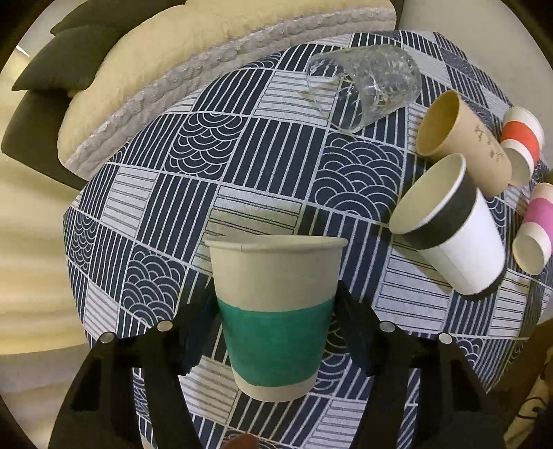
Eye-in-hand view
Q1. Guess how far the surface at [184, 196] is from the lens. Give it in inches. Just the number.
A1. 7.2

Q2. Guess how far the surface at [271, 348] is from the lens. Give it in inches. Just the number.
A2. 3.4

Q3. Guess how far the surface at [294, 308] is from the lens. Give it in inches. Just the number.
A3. 3.3

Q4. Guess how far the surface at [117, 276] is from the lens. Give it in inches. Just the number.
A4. 7.1

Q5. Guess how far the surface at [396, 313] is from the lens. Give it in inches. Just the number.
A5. 5.6

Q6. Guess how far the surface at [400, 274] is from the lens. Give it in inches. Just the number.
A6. 5.8

